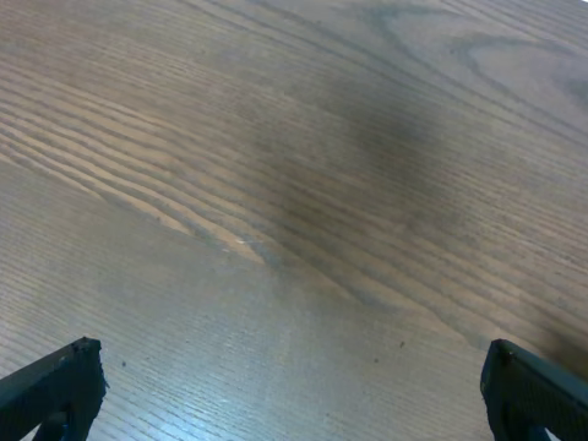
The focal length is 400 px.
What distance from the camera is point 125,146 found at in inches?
12.71

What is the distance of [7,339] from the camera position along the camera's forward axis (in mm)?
279

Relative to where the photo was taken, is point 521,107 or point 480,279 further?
point 521,107

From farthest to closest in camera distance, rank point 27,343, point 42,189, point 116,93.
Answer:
point 116,93 > point 42,189 > point 27,343

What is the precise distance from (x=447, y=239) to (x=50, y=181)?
0.318 meters

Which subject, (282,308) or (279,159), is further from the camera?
(279,159)

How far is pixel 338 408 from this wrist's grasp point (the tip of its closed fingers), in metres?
0.210

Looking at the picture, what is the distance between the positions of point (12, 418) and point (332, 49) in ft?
1.162

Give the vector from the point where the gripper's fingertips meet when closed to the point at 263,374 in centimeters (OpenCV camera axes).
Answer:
(-1.9, 7.5, 18.7)

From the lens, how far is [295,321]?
0.292 metres

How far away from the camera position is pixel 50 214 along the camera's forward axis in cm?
30.5

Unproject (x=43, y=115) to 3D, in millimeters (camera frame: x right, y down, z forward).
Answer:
(-210, -88, 327)

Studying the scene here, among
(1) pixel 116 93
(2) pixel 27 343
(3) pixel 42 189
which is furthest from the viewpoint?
(1) pixel 116 93

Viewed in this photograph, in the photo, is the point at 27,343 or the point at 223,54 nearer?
the point at 27,343

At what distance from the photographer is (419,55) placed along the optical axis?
359mm

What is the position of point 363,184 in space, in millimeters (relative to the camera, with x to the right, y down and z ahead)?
(56, -29, 324)

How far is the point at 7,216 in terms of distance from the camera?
0.993 ft

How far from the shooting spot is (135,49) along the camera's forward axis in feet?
1.141

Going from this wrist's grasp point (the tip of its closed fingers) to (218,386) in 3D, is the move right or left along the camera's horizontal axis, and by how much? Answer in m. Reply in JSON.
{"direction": "left", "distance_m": 0.050}

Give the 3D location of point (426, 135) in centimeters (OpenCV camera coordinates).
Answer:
(11.2, -7.2, 33.8)

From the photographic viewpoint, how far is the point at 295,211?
0.315m

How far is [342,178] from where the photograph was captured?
0.324 m

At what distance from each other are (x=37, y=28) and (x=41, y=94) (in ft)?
0.227

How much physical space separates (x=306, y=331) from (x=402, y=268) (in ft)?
0.286

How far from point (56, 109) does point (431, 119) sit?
0.318 metres

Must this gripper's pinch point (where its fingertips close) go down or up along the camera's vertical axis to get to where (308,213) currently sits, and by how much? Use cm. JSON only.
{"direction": "up", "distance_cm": 3.9}

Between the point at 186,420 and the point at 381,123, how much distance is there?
10.81 inches
